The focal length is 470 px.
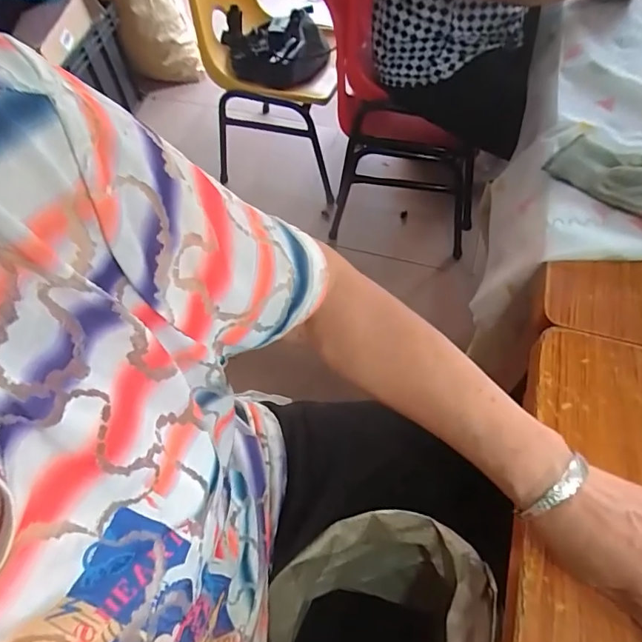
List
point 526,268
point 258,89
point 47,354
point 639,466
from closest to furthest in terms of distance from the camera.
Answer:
point 47,354 < point 639,466 < point 526,268 < point 258,89

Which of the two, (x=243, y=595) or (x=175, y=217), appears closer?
(x=175, y=217)

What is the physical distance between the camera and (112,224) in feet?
0.678

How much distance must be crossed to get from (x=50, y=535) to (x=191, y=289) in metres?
0.131

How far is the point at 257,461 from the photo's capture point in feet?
1.535

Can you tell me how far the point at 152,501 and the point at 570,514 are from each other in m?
0.263

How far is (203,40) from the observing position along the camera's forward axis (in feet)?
3.598

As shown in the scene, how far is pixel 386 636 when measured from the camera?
0.744m

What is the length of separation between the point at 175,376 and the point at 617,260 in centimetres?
46.9

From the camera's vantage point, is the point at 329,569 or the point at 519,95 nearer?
the point at 329,569

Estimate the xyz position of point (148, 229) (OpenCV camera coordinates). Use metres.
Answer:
(-0.084, -0.044, 0.225)

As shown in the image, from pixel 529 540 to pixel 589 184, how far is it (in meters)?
0.400

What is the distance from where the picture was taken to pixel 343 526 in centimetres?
48.6

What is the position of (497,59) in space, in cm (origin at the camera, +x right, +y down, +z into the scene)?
(31.8, -47.0, 84.1)

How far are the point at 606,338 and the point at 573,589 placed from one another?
229 millimetres

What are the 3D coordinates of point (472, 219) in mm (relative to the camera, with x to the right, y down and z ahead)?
(369, -247, 1137)

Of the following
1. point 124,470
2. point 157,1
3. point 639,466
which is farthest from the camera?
point 157,1

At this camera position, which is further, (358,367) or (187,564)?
(358,367)

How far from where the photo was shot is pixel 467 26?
805 mm

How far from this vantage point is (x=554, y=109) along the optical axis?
0.627 m

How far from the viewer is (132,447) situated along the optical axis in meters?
0.227

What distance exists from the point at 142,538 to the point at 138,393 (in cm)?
7.1

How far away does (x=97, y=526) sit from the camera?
0.220 metres
